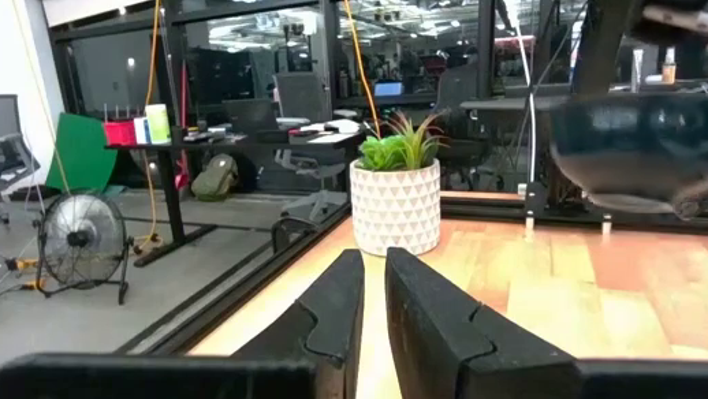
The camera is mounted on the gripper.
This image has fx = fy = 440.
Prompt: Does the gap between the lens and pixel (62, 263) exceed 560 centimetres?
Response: nope

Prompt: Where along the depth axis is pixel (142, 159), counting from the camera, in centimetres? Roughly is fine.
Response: 356 centimetres

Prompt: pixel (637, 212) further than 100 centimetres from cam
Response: nope

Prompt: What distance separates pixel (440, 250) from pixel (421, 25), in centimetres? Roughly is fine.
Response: 316 centimetres

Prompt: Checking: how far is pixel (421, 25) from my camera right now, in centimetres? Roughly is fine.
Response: 344 centimetres

